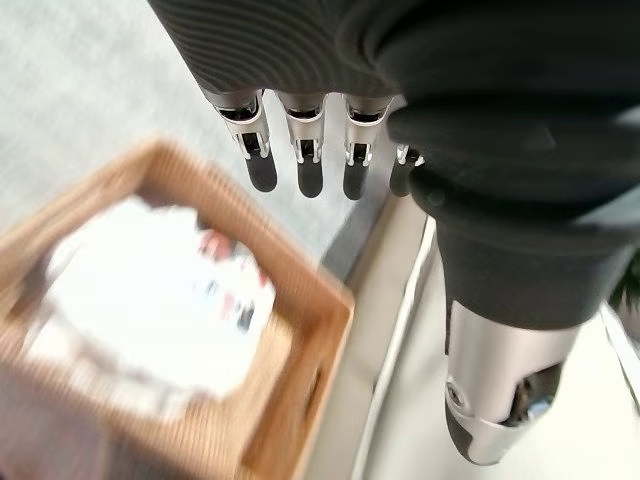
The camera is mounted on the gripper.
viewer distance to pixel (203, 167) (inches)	17.8
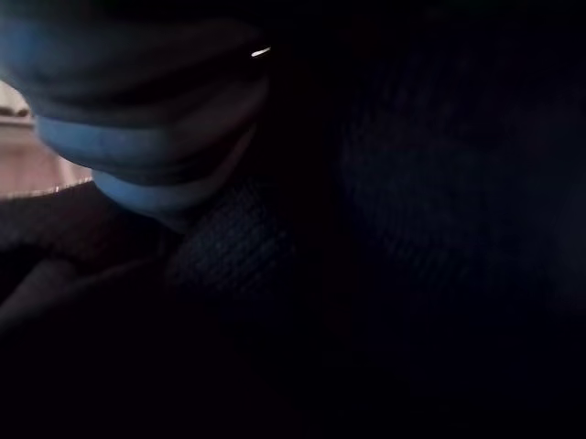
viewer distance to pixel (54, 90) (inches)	2.2
